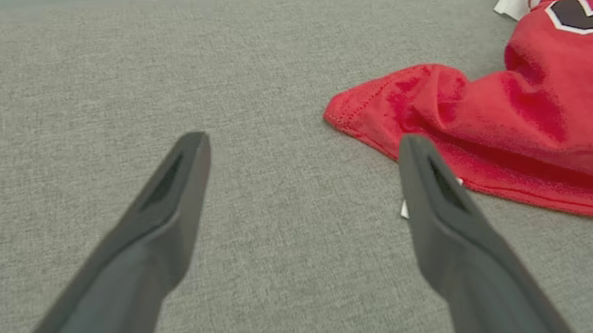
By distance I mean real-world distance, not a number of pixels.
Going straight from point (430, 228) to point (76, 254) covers 6.8 inches.
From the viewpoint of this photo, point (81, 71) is 11.1 inches away.
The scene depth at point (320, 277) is 8.3 inches.
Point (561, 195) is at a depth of 9.6 inches.
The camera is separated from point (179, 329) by 7.6 inches.
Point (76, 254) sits 8.1 inches from the camera.
